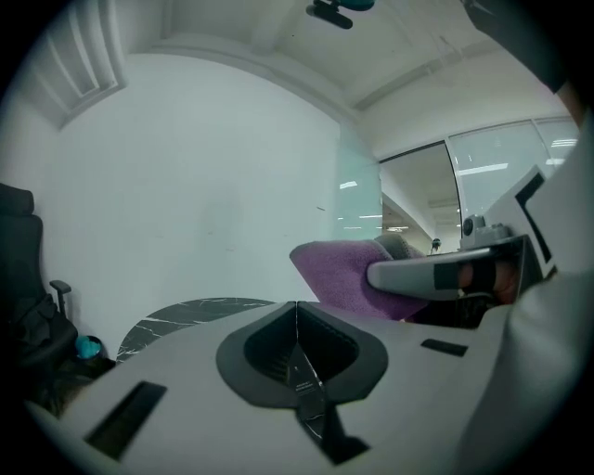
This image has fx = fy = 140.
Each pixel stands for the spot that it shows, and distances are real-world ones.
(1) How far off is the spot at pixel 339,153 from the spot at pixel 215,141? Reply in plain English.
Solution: About 1.050 meters apart.
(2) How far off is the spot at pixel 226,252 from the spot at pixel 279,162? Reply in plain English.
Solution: About 0.701 meters apart.
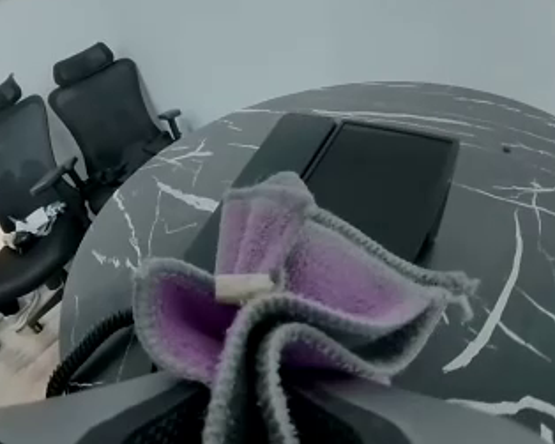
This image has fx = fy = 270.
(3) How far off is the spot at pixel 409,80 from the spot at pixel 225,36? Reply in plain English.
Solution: About 0.643 meters apart.
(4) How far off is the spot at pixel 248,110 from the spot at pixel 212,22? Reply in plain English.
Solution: About 0.541 meters apart.
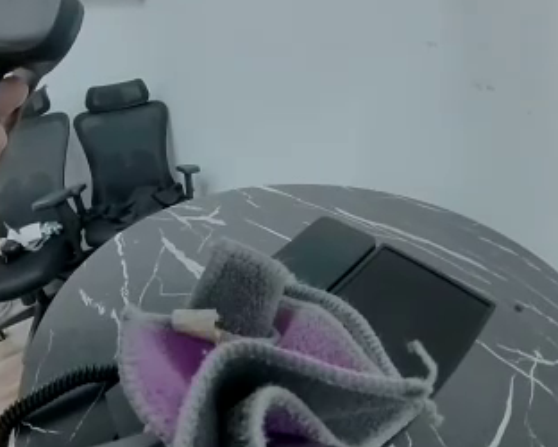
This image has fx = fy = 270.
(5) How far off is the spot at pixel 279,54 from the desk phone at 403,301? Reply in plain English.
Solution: About 0.958 meters apart.
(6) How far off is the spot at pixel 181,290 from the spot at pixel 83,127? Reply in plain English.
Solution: About 1.441 meters apart.
